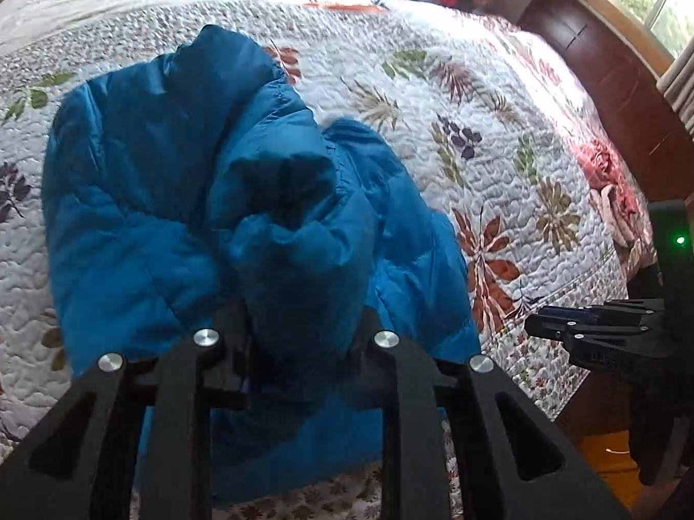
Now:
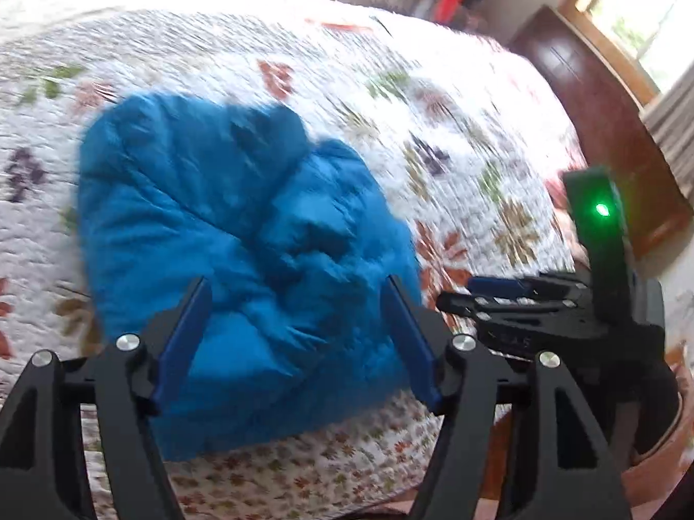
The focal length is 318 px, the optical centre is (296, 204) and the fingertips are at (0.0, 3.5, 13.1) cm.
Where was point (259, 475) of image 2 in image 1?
out of view
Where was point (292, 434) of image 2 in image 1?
[322, 476]
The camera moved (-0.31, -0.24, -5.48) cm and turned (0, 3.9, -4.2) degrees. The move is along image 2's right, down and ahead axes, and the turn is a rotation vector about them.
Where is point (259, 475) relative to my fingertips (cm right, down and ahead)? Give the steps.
Same point in image 1: out of view, so can't triangulate
Depth ≈ 18.5 cm
Right of the camera ≈ -3.0 cm
Down from the camera ≈ 22.0 cm
From the fingertips = (right, down, depth) − fingertips = (-3.0, 22.0, 18.5) − (0.0, 3.5, 13.1) = (-3.0, 18.5, 5.4) cm
Between the fingers? no
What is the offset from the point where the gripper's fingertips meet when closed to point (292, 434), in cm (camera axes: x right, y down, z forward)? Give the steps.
Same point in image 1: (322, 476)
Lens distortion: too large to triangulate
Depth ≈ 19.4 cm
Right of the camera ≈ -0.3 cm
Down from the camera ≈ 17.4 cm
From the fingertips = (right, down, depth) − fingertips = (-0.3, 17.4, 19.4) − (0.0, 3.5, 13.1) = (-0.3, 13.9, 6.3) cm
Between the fingers? no
